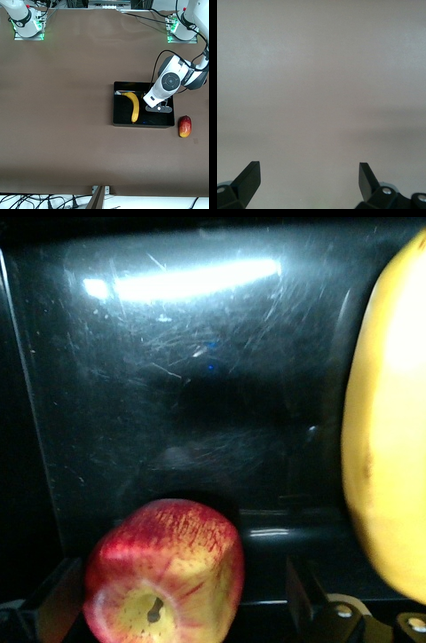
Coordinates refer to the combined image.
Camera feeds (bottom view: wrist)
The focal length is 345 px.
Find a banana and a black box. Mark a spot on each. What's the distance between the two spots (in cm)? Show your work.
Banana: pixel (405, 421), depth: about 15.2 cm
Black box: pixel (188, 394), depth: about 17.8 cm
Difference across the image: about 9.9 cm
Depth difference = 17.8 - 15.2 = 2.6 cm
Distance = sqrt(difference across the image^2 + depth difference^2) = sqrt(9.9^2 + 2.6^2) = 10.2 cm
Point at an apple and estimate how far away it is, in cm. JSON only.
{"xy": [164, 572], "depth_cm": 13.8}
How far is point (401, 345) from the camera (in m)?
0.144
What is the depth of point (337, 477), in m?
0.189
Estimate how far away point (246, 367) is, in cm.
17.3
